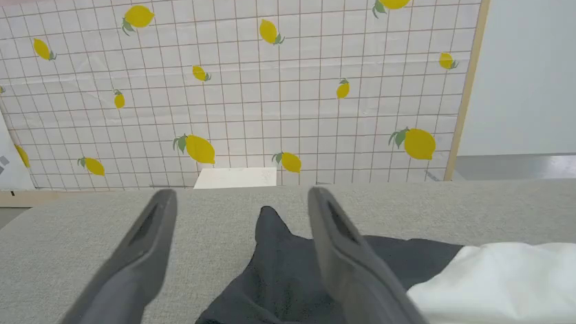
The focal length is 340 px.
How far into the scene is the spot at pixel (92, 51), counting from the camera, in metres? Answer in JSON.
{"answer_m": 0.827}
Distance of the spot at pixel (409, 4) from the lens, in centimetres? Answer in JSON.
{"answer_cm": 82.8}
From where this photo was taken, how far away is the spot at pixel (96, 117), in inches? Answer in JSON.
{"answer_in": 35.7}
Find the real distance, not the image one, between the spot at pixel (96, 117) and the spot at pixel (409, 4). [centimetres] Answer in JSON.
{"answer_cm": 85.0}
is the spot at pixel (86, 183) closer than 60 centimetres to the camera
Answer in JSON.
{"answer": false}
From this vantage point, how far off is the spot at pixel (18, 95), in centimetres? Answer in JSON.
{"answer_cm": 86.5}
